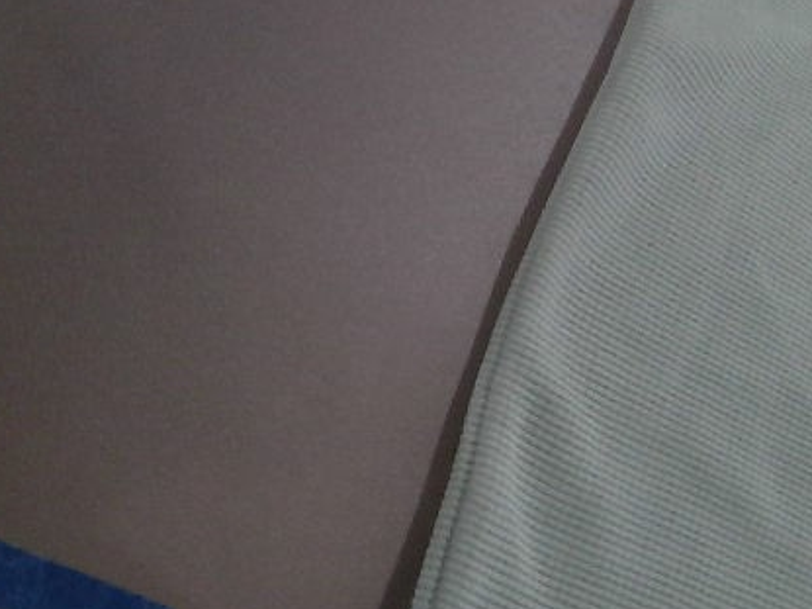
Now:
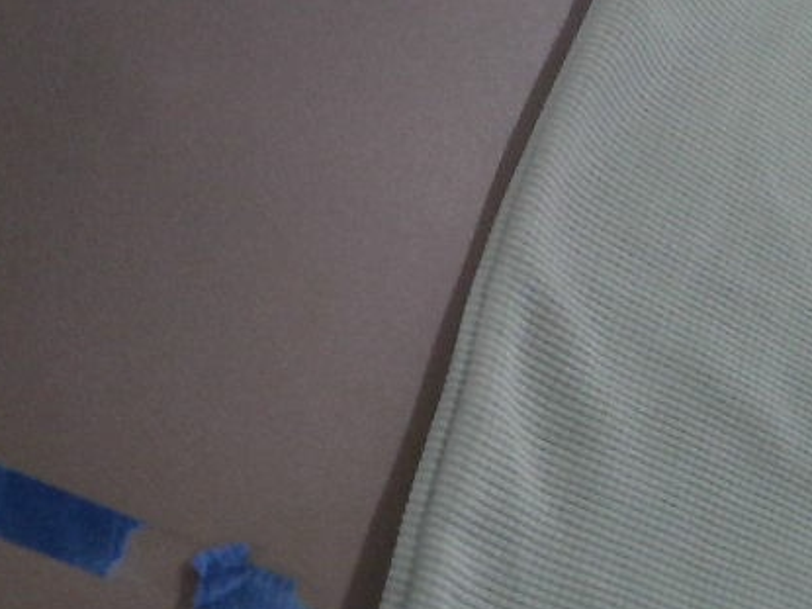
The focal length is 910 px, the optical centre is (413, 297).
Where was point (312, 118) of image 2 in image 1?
[329, 222]
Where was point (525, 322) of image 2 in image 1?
[526, 411]
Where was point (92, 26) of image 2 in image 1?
[129, 141]
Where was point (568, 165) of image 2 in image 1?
[568, 261]
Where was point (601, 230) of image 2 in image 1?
[599, 321]
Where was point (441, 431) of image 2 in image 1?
[447, 517]
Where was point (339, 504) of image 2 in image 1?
[351, 588]
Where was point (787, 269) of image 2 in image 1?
[775, 355]
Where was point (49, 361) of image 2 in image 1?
[85, 457]
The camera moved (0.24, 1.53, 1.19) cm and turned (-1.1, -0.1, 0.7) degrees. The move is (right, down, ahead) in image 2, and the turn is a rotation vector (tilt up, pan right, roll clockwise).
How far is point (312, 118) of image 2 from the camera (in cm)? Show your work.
Same point in image 1: (329, 222)
Lens distortion: small
Without the rotation = (329, 222) rotated by (1.1, 0.1, -0.7) degrees = (329, 205)
Disparity in y = 205 - 118 = 87 px
Pixels from centre = 205 - 297 = -92 px
Depth = (focal length · move down - pixels from centre · move ahead) / disparity = (910 · 1.53 - (-92) · 1.19) / 87 = (1392.3 - (-109.48)) / 87 = 1501.78 / 87 = 17.3 cm
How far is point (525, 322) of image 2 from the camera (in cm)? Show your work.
Same point in image 1: (526, 411)
Lens distortion: small
Without the rotation = (526, 411) rotated by (1.1, 0.1, -0.7) degrees = (529, 392)
Disparity in y = 392 - 322 = 70 px
Pixels from centre = 392 - 297 = 95 px
Depth = (focal length · move down - pixels from centre · move ahead) / disparity = (910 · 1.53 - 95 · 1.19) / 70 = (1392.3 - 113.05) / 70 = 1279.25 / 70 = 18.3 cm
